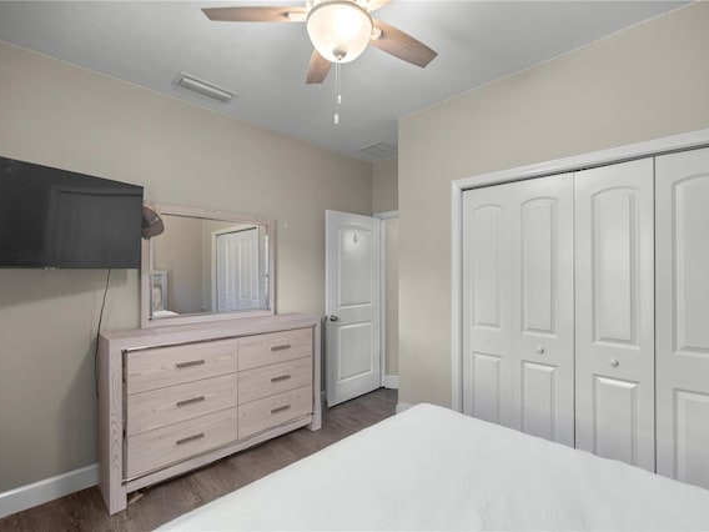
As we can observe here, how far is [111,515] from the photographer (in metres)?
2.03

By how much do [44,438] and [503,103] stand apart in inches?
143

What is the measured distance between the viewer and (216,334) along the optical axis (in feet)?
8.00

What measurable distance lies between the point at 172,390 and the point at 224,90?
6.84 feet

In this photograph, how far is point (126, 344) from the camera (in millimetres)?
2082

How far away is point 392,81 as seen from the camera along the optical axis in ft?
8.03

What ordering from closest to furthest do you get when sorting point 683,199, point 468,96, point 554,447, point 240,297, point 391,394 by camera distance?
point 554,447 → point 683,199 → point 468,96 → point 240,297 → point 391,394

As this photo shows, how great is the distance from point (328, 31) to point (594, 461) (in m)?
1.88

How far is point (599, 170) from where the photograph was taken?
6.64ft

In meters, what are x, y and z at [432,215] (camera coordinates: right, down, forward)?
(0.64, -0.41, 2.84)

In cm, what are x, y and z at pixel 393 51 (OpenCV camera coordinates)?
(18, -98, 160)

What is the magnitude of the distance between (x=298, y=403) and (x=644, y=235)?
2641 millimetres

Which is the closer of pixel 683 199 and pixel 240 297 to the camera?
pixel 683 199

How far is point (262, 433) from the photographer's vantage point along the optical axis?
2.68 meters

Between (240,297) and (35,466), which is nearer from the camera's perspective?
(35,466)

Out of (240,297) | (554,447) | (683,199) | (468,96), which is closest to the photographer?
(554,447)

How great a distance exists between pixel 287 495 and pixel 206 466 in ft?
5.61

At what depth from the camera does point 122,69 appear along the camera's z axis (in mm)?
2342

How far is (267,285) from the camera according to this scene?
323 cm

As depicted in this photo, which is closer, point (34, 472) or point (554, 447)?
point (554, 447)

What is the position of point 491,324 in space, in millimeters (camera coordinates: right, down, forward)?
(1001, 422, 2509)

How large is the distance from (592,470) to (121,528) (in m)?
2.31

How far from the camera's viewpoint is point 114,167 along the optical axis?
2454 millimetres
